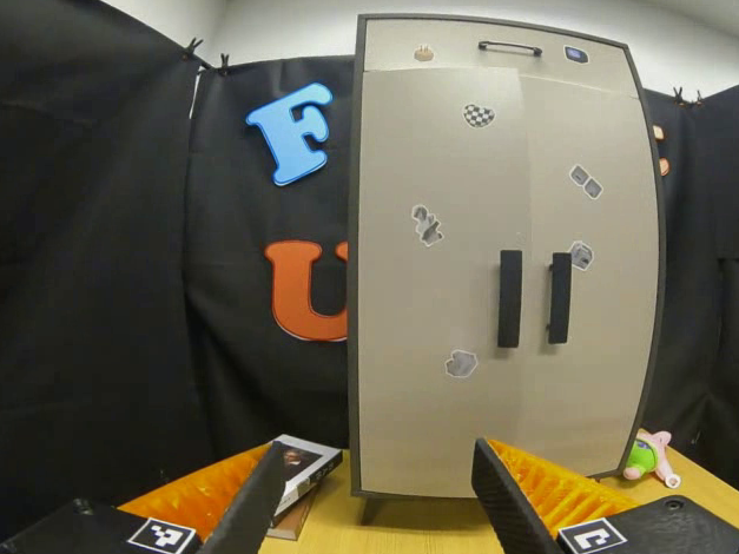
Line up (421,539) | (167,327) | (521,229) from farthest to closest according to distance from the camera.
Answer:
1. (167,327)
2. (421,539)
3. (521,229)

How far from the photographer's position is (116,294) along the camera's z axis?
2.405ft

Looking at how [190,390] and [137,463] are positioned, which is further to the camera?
[190,390]

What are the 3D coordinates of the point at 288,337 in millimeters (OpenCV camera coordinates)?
(-219, 184, 983)

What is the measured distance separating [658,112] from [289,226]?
4.232 ft

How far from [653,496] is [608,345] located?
1.614ft

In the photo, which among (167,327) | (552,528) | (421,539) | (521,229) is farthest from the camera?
(167,327)

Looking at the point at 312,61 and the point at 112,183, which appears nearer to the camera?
the point at 112,183

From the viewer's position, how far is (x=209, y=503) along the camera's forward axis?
91 millimetres

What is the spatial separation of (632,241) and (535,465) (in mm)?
502

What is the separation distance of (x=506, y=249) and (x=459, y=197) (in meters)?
0.100

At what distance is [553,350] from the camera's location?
0.488 m

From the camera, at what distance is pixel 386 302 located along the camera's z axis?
0.504 m

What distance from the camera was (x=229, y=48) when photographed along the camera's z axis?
1.077 meters

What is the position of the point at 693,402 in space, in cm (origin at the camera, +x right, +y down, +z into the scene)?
(115.5, 50.5, 90.3)

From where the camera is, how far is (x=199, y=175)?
3.135 ft

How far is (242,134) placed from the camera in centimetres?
100.0

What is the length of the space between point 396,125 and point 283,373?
78.4 cm

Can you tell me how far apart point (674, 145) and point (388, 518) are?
4.914ft

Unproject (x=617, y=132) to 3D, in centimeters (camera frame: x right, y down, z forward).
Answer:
(37.7, -25.7, 45.0)

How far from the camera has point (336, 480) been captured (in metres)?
0.794

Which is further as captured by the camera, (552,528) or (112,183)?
(112,183)

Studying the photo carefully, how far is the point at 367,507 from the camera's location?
2.268ft
